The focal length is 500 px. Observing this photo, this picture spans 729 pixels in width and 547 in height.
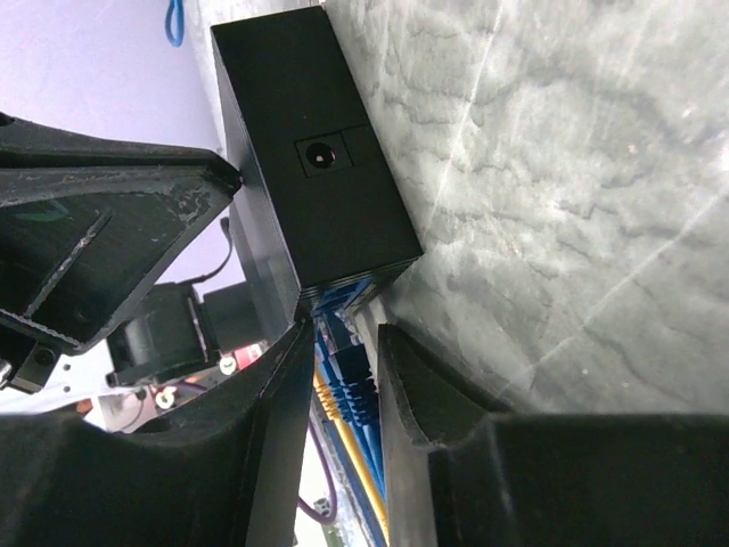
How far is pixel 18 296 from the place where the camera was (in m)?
0.159

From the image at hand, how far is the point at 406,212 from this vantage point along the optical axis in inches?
4.31

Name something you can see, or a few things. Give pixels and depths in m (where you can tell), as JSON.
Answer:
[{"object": "switch", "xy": [310, 160], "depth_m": 0.111}, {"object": "blue plug", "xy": [350, 374], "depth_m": 0.155}, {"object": "yellow plug", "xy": [330, 401]}]

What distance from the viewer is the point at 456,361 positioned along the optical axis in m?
0.109

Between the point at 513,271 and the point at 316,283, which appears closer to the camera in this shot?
the point at 513,271

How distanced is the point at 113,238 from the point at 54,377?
327 millimetres

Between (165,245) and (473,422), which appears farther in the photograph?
(165,245)

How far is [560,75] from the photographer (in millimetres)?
55

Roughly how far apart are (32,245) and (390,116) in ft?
0.410

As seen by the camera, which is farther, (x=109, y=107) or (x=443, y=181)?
(x=109, y=107)

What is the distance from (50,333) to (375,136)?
0.131 metres

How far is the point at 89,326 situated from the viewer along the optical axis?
0.560 feet

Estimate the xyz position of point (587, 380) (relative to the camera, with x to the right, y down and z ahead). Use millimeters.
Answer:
(30, 15, 67)

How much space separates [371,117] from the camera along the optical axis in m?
0.113

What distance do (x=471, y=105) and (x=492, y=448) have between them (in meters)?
0.055

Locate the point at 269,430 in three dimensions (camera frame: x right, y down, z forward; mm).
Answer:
(-16, 26, 82)

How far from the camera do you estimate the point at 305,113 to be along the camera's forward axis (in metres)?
0.114

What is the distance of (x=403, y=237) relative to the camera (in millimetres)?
108
